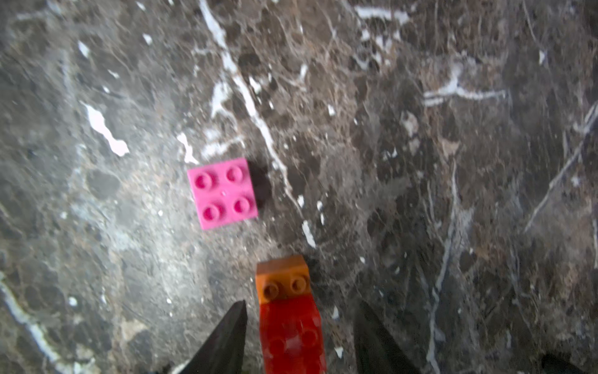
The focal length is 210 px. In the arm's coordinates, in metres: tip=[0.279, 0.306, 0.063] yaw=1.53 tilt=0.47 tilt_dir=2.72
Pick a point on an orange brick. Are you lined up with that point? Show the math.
Orange brick: at (281, 274)
Going straight down, the gripper lands at: (288, 284)
Error right in the picture: about -0.004 m
Error up in the picture: about 0.005 m
Picture right, in the arm's axes = (cos(yaw), sin(yaw)) = (cos(1.53), sin(1.53)) = (0.041, 0.999)
Picture up, in the arm's axes = (-sin(yaw), cos(yaw)) = (-0.999, 0.041)
Move = error right * picture right + error up * picture up = -0.004 * (0.041, 0.999) + 0.005 * (-0.999, 0.041) = (-0.005, -0.004) m
Target = tip + move = (0.279, 0.306) + (-0.005, -0.004) = (0.274, 0.302) m
Length of the move = sqrt((-0.005)^2 + (-0.004)^2) = 0.006 m
Lined up (within 0.02 m)? 0.006 < 0.02, so yes
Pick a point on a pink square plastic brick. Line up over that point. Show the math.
Pink square plastic brick: at (221, 182)
Going straight down, the gripper lands at: (288, 284)
Error right in the picture: about -0.037 m
Error up in the picture: about 0.055 m
Picture right, in the arm's axes = (cos(yaw), sin(yaw)) = (cos(1.53), sin(1.53)) = (0.041, 0.999)
Picture up, in the arm's axes = (-sin(yaw), cos(yaw)) = (-0.999, 0.041)
Move = error right * picture right + error up * picture up = -0.037 * (0.041, 0.999) + 0.055 * (-0.999, 0.041) = (-0.056, -0.035) m
Target = tip + move = (0.279, 0.306) + (-0.056, -0.035) = (0.223, 0.271) m
Length of the move = sqrt((-0.056)^2 + (-0.035)^2) = 0.066 m
Lined up before the move (within 0.02 m)? 0.066 >= 0.02, so no
